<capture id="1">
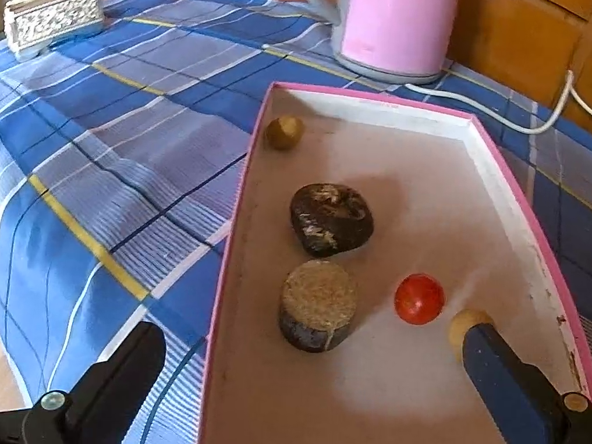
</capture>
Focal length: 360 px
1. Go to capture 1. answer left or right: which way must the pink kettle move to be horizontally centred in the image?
left
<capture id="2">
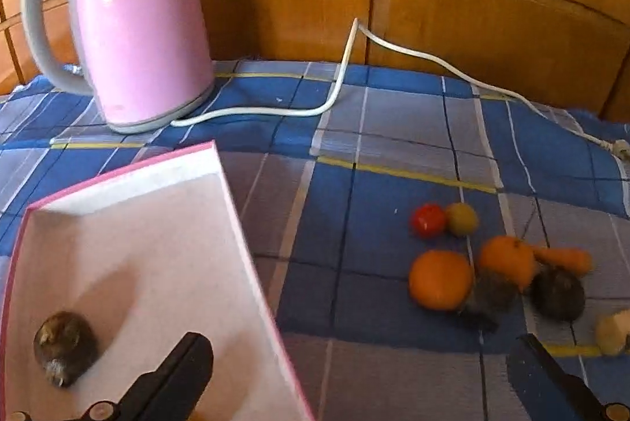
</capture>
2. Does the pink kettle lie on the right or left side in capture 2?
left
